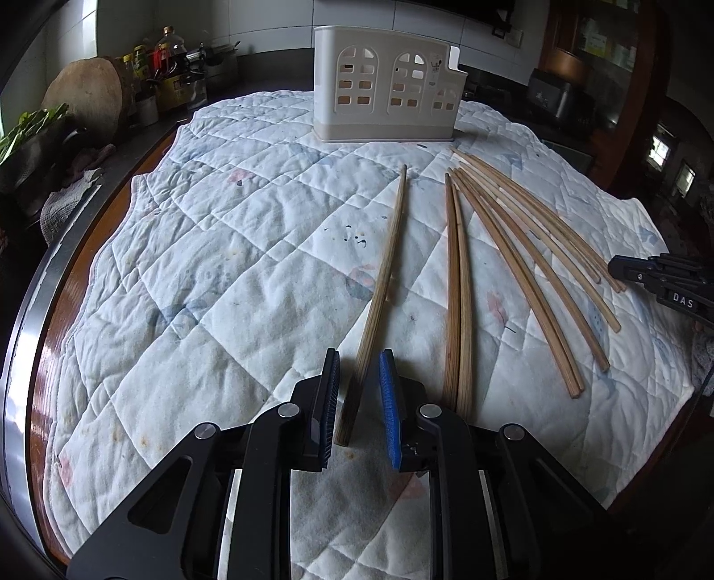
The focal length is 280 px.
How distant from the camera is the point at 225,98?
575mm

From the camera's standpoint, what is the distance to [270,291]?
151 millimetres

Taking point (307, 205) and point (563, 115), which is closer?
point (307, 205)

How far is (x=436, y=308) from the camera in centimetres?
15.2

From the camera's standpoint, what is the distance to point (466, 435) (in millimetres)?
61

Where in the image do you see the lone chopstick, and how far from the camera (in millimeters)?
(388, 268), 164 millimeters

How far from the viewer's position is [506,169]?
0.298 m

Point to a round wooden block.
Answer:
(84, 98)

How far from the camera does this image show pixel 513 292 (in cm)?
16.3

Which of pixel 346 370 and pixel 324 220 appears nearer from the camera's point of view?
pixel 346 370

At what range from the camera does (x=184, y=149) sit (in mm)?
290

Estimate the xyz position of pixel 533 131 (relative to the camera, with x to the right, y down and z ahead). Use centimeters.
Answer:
(61.4, -55.6, 71.1)

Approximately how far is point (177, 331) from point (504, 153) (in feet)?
1.470

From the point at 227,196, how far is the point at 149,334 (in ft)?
0.451

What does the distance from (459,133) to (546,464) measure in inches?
17.59

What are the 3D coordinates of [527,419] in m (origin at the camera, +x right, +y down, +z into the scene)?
(0.086, 0.067, 0.111)

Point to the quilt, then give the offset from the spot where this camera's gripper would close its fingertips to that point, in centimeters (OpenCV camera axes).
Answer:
(223, 268), offset (-8.7, -4.8, 2.9)

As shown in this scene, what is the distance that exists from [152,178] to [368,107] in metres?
0.255

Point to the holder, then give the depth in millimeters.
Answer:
(384, 84), 243 millimeters

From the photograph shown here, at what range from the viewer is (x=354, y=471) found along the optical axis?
0.314ft
